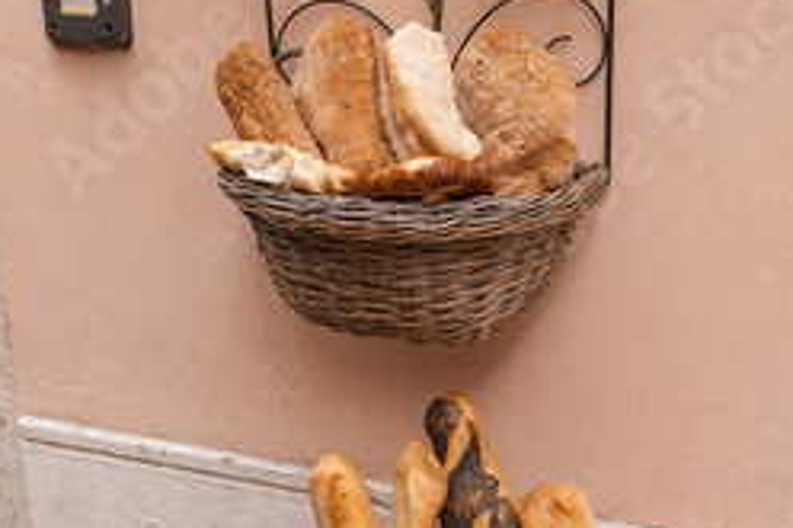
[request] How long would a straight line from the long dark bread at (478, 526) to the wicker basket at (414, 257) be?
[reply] About 35 centimetres.
